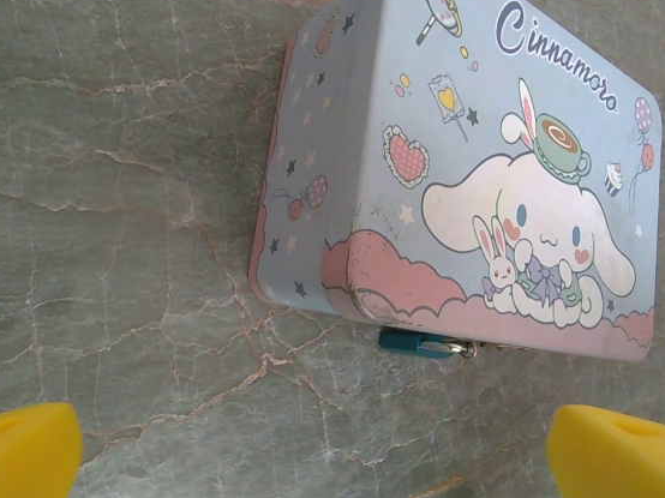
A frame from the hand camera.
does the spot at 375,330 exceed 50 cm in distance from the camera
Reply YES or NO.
NO
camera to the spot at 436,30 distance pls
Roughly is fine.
Somewhere near 15 cm.
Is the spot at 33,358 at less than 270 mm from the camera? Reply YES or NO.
YES
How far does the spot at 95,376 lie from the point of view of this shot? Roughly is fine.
16 cm or so.
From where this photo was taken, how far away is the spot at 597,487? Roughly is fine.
I'd estimate 8 cm.
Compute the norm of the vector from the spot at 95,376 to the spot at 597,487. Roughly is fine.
My estimate is 15 cm.
